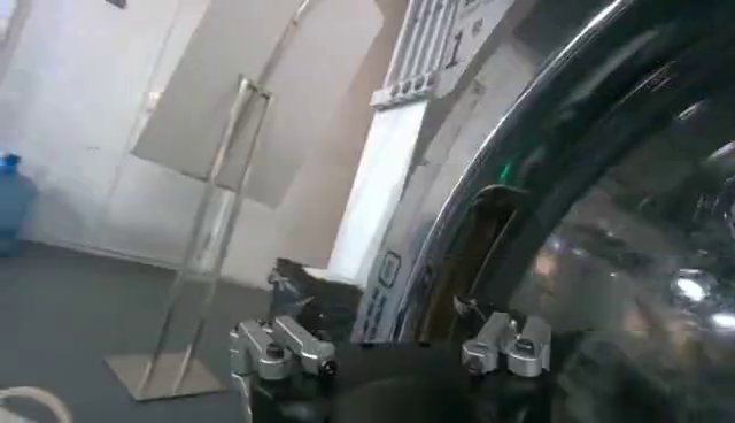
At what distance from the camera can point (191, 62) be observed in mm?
1157

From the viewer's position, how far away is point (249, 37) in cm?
124.3

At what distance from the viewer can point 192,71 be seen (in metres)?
1.173

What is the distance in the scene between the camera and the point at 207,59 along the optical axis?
1188 mm
